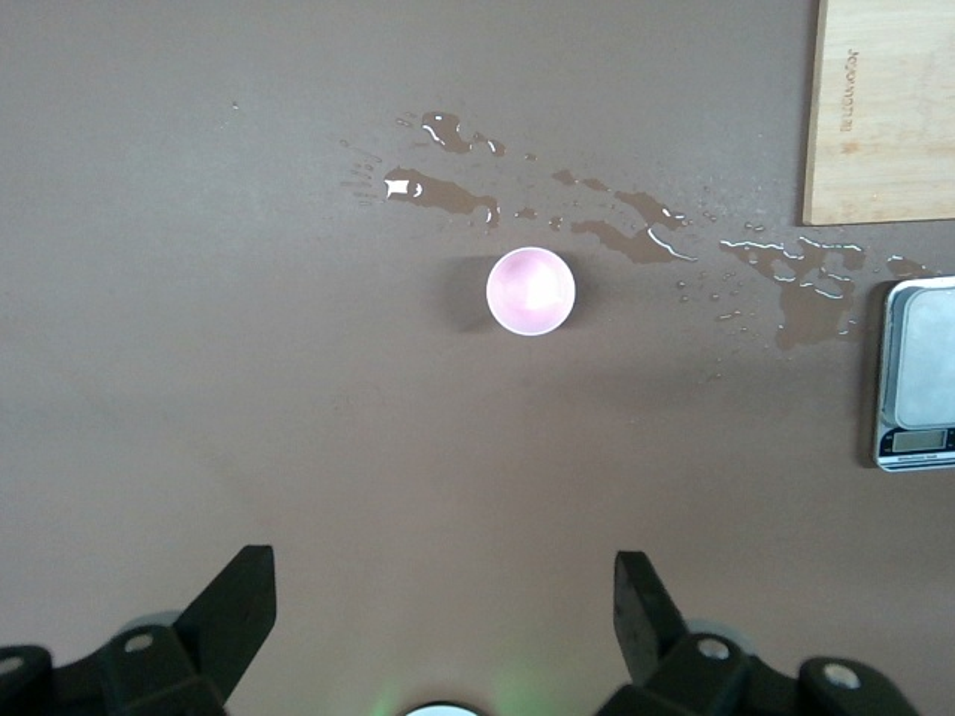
how wide would u say the pink cup is
1: 45mm
2: 134mm
3: 231mm
4: 78mm
Answer: 4
How much is the distance from the scale at pixel (916, 372) to the pink cup at pixel (531, 291)?
1: 702mm
2: 392mm
Answer: 2
Report the depth value at the scale.
1: 307mm
2: 166mm
3: 90mm
4: 567mm
Answer: 4
